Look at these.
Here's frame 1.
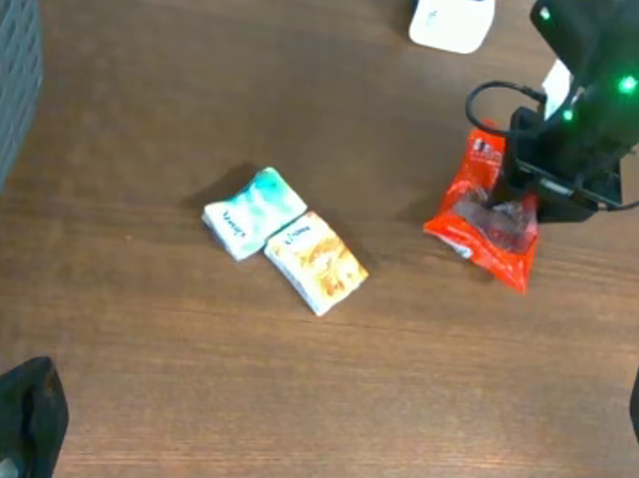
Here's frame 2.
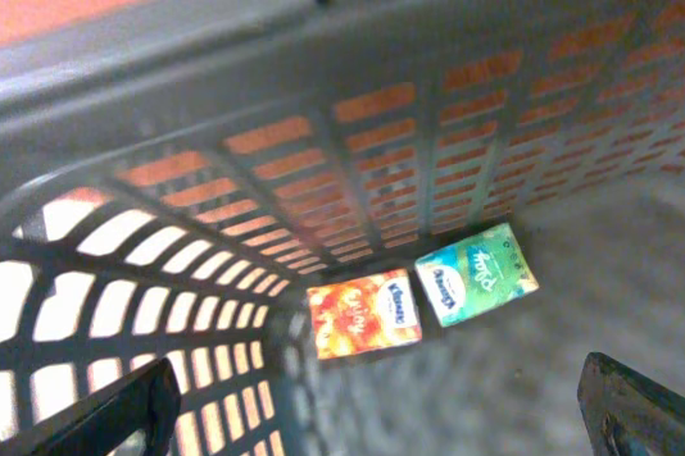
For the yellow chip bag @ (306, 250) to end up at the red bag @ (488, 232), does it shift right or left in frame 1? right
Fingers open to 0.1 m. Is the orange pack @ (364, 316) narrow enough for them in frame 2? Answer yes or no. Yes.
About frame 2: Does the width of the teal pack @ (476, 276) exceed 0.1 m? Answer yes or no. No.
